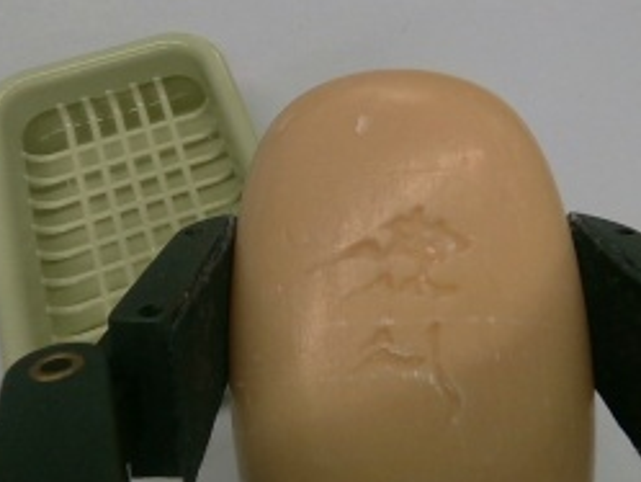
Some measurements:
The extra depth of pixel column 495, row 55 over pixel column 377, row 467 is 17 cm.
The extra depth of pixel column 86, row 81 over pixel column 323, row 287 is 12 cm.
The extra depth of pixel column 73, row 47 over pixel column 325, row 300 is 16 cm.
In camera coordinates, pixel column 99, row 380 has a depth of 7 cm.
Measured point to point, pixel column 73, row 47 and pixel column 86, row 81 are 6 cm apart.
